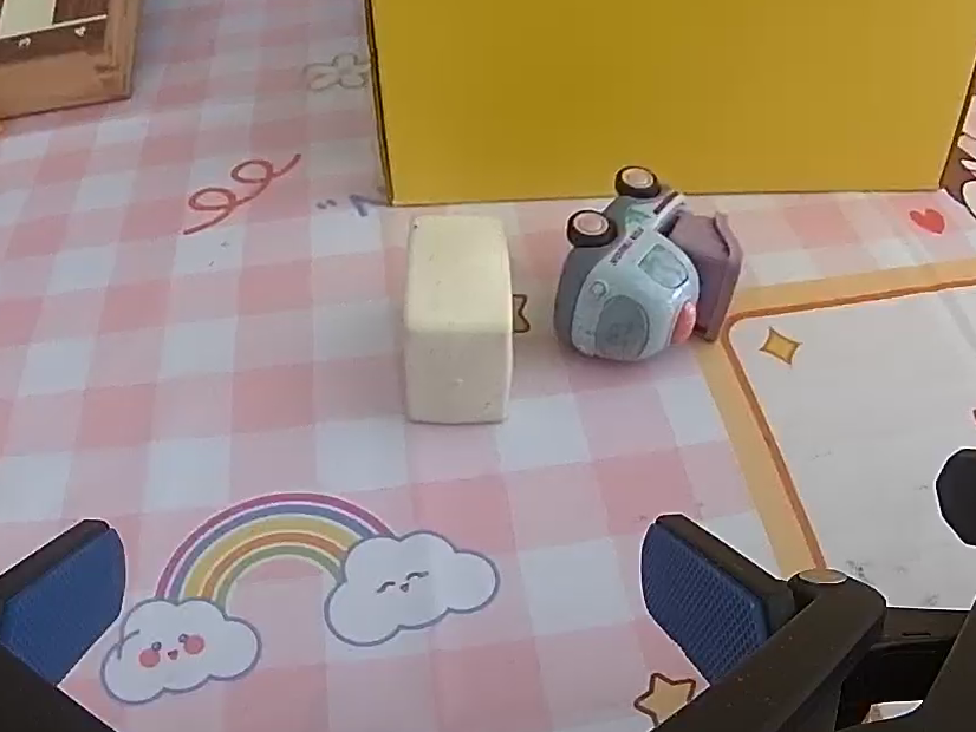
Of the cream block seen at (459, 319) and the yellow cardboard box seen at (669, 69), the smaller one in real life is the cream block.
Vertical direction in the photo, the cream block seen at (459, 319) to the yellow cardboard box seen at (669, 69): up.
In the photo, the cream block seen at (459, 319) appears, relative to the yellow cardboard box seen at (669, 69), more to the left.
